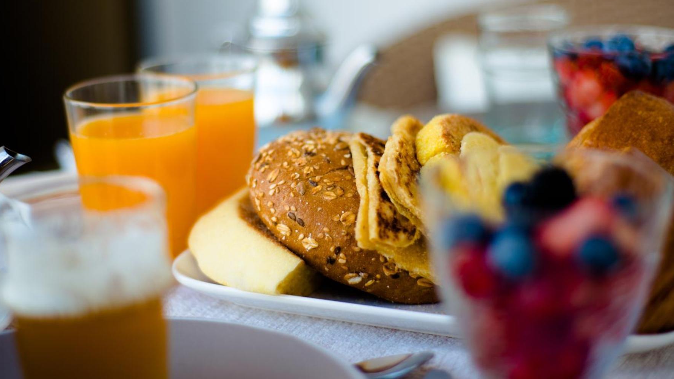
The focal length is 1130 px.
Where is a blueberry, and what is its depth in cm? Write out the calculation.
Location: (512, 253)
Endpoints: (499, 231), (525, 276)
Apparent span = √((525 - 499)² + (276 - 231)²) = 52 px
Physical span ≈ 1.8 cm
Depth = focal length · physical span / apparent span = 1130 · 1.8 / 52 = 39.1 cm
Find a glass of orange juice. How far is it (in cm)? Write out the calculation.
Location: (138, 140)
Endpoints: (94, 79), (194, 217)
Apparent span = √((194 - 94)² + (217 - 79)²) = 170 px
Physical span ≈ 9.0 cm
Depth = focal length · physical span / apparent span = 1130 · 9.0 / 170 = 59.8 cm
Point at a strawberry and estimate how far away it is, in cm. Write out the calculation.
Location: (575, 225)
Endpoints: (541, 245), (608, 205)
Apparent span = √((608 - 541)² + (245 - 205)²) = 78 px
Physical span ≈ 2.7 cm
Depth = focal length · physical span / apparent span = 1130 · 2.7 / 78 = 39.1 cm
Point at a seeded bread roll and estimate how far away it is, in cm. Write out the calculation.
Location: (324, 213)
Endpoints: (268, 145), (401, 303)
Apparent span = √((401 - 268)² + (303 - 145)²) = 207 px
Physical span ≈ 9.8 cm
Depth = focal length · physical span / apparent span = 1130 · 9.8 / 207 = 53.5 cm
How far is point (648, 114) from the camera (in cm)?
55.2
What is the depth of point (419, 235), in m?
0.510
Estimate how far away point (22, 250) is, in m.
0.417
